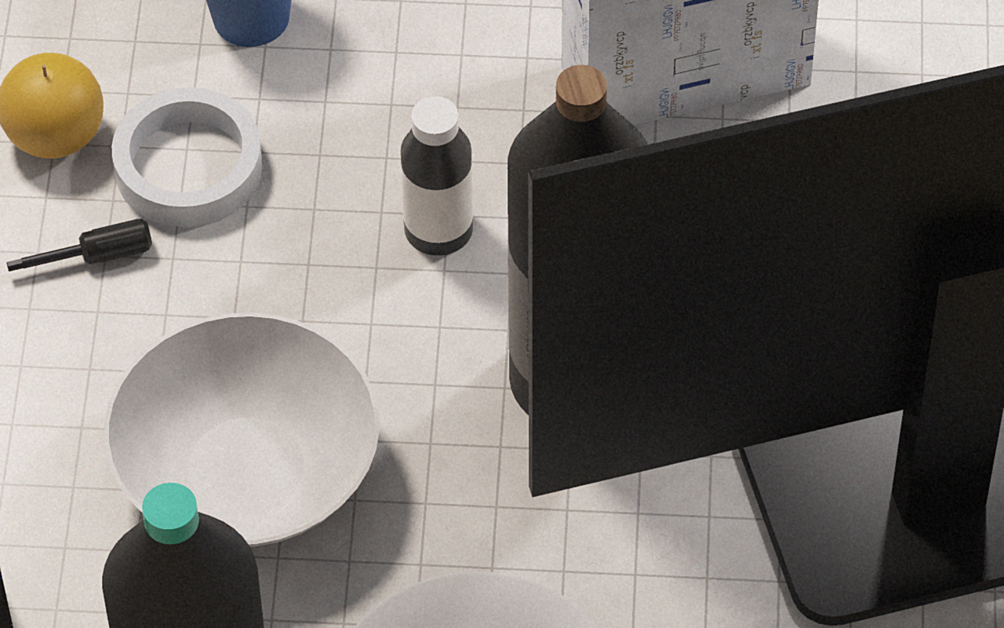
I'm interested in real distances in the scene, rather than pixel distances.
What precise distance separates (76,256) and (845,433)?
1.711 feet

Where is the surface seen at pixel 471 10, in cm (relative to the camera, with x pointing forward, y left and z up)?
(277.1, 2.2, 21.0)

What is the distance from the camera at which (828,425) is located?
2452 millimetres

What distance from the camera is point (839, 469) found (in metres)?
2.55

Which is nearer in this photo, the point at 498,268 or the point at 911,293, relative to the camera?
the point at 911,293

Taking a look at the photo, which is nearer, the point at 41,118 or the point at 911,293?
the point at 911,293

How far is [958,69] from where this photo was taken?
107.87 inches

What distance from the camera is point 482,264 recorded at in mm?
2651

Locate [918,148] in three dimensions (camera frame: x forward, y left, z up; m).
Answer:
(2.231, -0.233, 0.092)

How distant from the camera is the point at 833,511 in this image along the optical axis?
2530 millimetres

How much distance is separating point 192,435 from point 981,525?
0.51 m

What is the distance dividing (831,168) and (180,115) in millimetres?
634

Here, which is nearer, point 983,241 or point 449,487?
point 983,241

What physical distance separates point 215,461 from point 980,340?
0.51 meters

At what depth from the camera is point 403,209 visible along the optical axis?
264.1 centimetres

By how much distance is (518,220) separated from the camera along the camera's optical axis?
2418mm

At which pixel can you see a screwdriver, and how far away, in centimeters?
(96,246), 263.6 centimeters

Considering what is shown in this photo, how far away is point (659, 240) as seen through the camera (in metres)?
2.24
